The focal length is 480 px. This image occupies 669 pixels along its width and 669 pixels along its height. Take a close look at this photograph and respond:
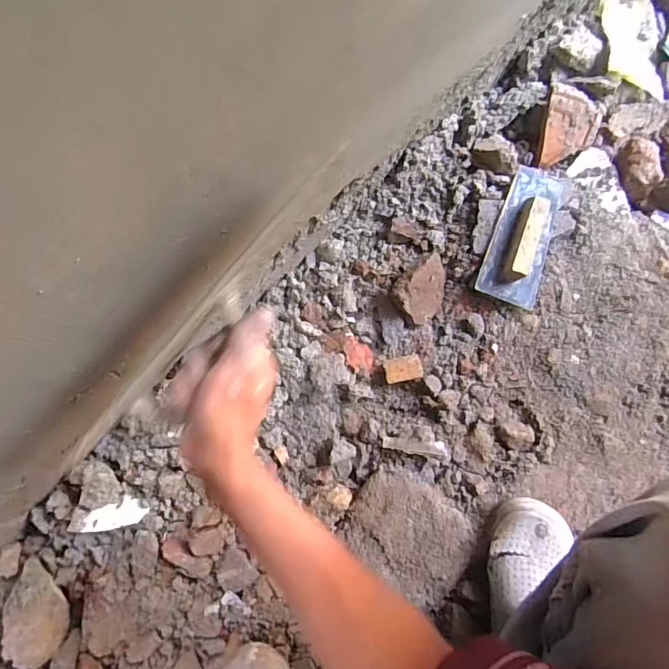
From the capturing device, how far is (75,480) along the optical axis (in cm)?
60.1

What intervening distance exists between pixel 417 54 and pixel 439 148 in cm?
23.5

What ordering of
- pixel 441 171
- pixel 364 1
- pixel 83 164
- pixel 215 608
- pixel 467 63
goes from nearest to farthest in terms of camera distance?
pixel 83 164, pixel 364 1, pixel 467 63, pixel 215 608, pixel 441 171

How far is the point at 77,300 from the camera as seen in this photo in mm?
321

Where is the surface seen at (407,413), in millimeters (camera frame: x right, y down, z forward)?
(95, 102, 624)

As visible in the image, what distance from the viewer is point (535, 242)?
609mm

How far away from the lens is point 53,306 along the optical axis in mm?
309

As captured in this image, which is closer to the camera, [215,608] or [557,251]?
[215,608]

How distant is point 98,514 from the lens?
608 millimetres

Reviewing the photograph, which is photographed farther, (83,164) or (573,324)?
(573,324)

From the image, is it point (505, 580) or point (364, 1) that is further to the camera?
point (505, 580)

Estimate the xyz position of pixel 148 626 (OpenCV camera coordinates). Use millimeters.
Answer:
(-231, 363, 595)

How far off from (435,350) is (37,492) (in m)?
0.545

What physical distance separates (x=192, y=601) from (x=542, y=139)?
2.543ft

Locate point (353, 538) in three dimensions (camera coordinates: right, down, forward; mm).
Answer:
(23, 251, 589)

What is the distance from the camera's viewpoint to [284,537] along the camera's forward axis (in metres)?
0.335

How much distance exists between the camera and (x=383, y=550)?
0.580 m

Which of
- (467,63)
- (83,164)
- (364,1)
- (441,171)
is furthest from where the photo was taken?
(441,171)

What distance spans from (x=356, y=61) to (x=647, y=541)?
353 mm

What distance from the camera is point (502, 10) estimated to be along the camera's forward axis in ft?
1.620

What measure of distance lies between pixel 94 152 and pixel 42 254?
0.223ft

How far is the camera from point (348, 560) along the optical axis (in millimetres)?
338

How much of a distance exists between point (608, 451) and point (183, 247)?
55.2 centimetres
